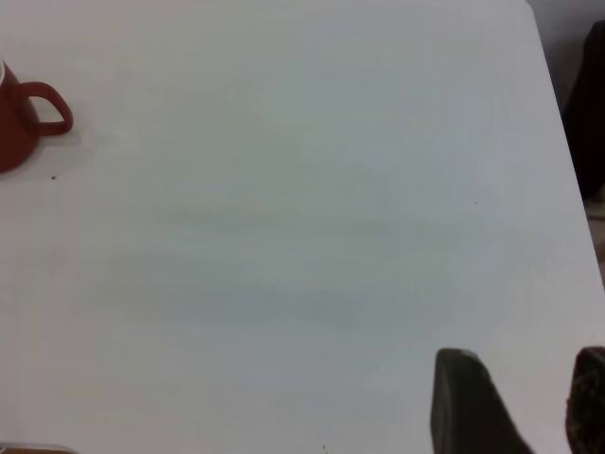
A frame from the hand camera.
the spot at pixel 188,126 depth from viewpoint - 22.9 in
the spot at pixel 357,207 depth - 21.4 in
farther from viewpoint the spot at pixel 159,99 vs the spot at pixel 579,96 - the spot at pixel 579,96
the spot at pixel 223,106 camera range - 23.5 in
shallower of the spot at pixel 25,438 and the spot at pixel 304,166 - the spot at pixel 25,438
